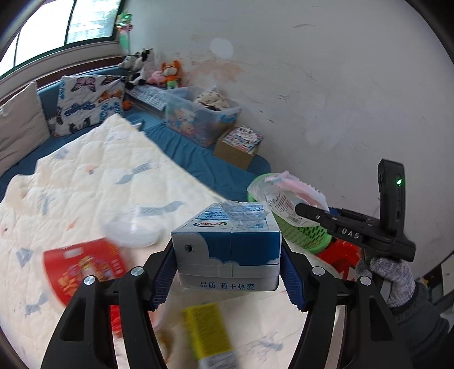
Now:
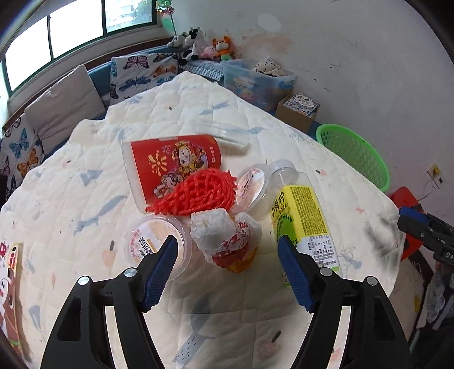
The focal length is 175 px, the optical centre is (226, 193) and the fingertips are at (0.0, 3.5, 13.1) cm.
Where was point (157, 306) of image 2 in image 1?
out of view
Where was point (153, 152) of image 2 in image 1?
[62, 273]
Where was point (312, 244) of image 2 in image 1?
[212, 362]
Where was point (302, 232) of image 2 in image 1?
[202, 353]
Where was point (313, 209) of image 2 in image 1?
[217, 329]
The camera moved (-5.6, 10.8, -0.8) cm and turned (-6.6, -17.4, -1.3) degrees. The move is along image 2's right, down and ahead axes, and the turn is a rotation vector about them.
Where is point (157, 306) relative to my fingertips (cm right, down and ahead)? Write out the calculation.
Same point in image 1: out of view, so can't triangulate
Estimated depth ~ 14.3 cm
Right of the camera ~ -7.1 cm
Down from the camera ~ 11.7 cm
Offset = (right, down, depth) - fingertips = (-7.1, 11.7, 14.3) - (0.0, 3.5, 13.1) = (-7.1, 8.2, 1.2) cm
Between the fingers? no
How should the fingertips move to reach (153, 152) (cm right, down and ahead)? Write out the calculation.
Same point in image 1: (62, 273)
Lens distortion: too large to triangulate
Estimated depth ~ 16.8 cm
Right of the camera ~ -7.6 cm
Down from the camera ~ -4.2 cm
Offset = (right, down, depth) - fingertips = (-7.6, -4.2, 16.8) - (0.0, 3.5, 13.1) = (-7.6, -7.7, 3.7) cm
Between the fingers? no
